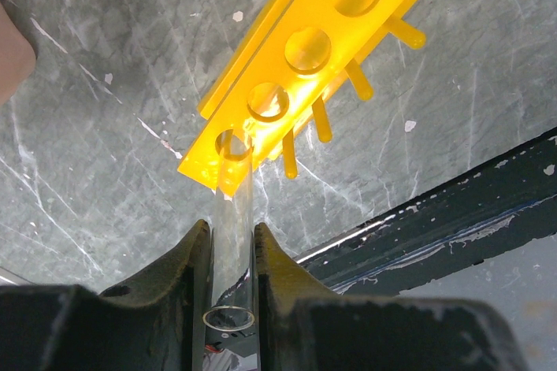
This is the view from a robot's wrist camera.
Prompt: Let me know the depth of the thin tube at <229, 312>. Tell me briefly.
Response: Estimated at 11.3 cm.

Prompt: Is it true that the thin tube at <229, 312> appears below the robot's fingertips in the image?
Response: Yes.

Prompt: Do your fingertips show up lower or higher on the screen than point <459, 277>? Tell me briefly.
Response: In the photo, the fingertips appear higher than point <459, 277>.

